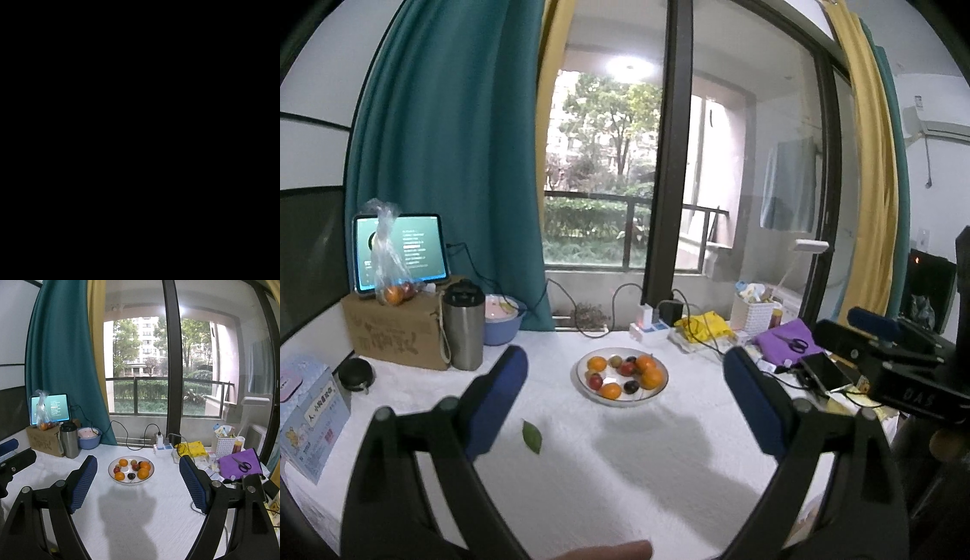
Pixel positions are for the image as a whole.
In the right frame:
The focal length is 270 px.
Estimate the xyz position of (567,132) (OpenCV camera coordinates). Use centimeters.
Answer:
(-15.4, -40.4, 64.3)

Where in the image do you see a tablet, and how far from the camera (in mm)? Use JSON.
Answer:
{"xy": [404, 252], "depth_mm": 430}

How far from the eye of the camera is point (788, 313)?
42.45 inches

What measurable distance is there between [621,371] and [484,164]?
557mm

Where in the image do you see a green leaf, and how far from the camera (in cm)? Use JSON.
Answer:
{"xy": [531, 435], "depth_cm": 32.7}

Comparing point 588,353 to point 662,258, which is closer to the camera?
point 588,353

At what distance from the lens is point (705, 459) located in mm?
312

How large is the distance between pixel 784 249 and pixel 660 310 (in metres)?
0.638

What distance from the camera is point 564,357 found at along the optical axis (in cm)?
55.5

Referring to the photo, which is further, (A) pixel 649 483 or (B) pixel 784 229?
(B) pixel 784 229

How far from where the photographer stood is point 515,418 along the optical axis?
0.354 metres

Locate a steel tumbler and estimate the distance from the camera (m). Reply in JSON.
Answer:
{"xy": [463, 330], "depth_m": 0.407}

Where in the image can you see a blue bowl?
[504,316]

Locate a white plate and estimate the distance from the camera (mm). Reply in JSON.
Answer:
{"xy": [659, 389], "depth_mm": 450}

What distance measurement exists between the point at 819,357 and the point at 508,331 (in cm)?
73.8

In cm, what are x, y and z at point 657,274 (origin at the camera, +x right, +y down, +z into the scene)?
(9.7, -1.1, 75.4)

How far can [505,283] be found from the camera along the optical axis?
24.08 inches

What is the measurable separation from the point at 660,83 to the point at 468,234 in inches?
28.11

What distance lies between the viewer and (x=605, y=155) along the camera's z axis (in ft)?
2.266

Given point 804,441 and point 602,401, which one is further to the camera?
point 602,401

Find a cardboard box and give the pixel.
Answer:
(394, 338)

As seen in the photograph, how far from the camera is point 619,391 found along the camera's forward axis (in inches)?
16.86

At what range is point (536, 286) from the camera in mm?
597
